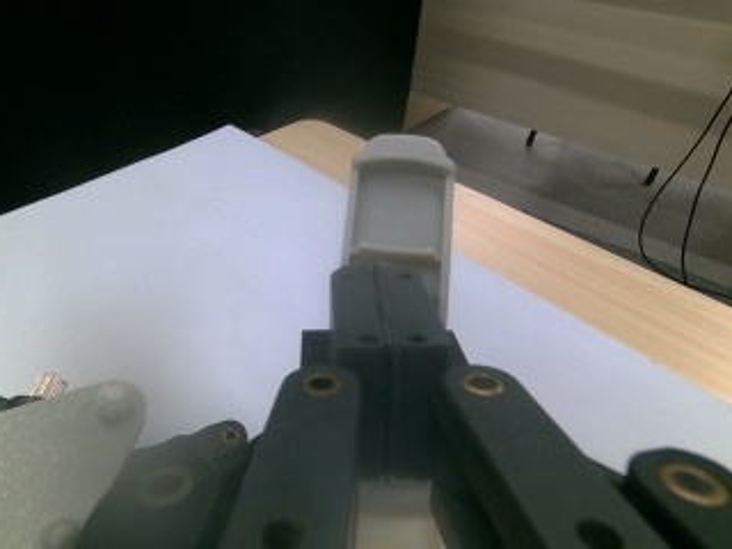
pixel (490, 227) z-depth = 15.3 inches
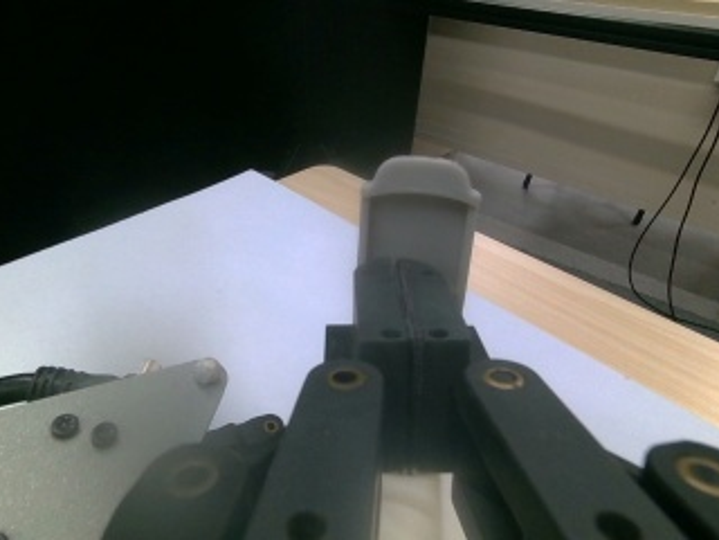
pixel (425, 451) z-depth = 3.2 inches
